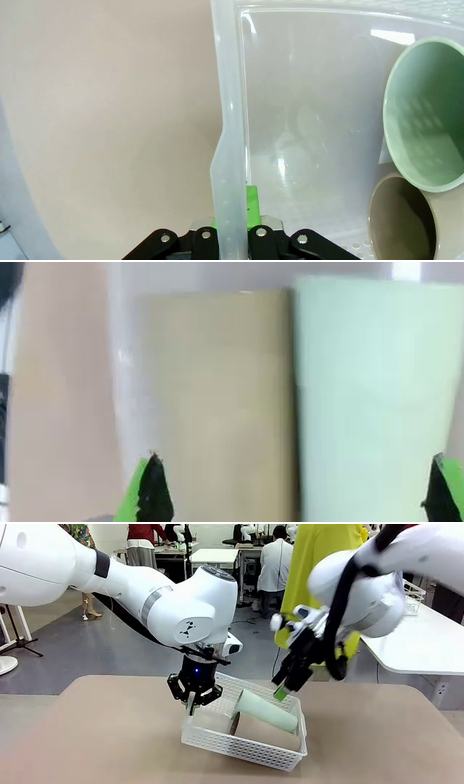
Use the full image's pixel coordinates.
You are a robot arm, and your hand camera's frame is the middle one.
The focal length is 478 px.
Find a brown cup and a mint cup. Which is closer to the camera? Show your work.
Brown cup: at (221, 432), depth ≈ 23.3 cm
Mint cup: at (381, 422), depth ≈ 20.3 cm
Compare the depths: 20.3 < 23.3
Closer: mint cup
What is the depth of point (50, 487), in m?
0.340
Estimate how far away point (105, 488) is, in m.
0.331
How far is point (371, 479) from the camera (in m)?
0.214
